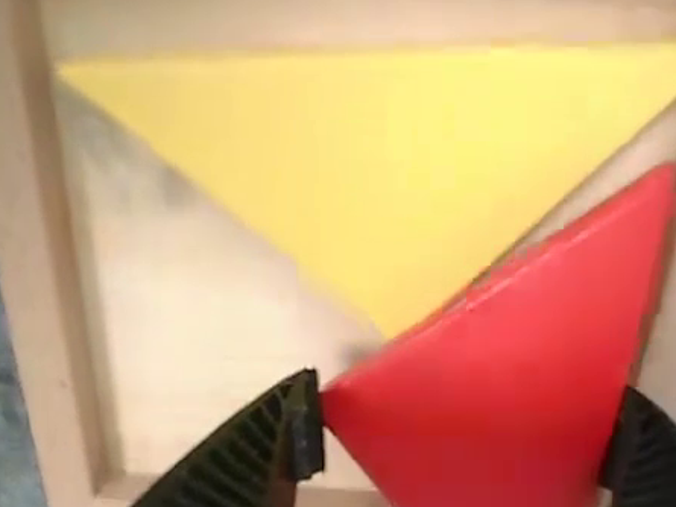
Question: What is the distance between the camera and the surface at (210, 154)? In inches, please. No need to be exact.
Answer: About 5 inches from the camera.

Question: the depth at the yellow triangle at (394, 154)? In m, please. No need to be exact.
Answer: 0.12 metres.

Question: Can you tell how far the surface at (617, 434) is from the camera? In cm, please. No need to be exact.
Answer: About 11 centimetres from the camera.

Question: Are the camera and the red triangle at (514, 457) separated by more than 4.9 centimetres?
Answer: yes

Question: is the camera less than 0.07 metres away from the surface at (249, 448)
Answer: no

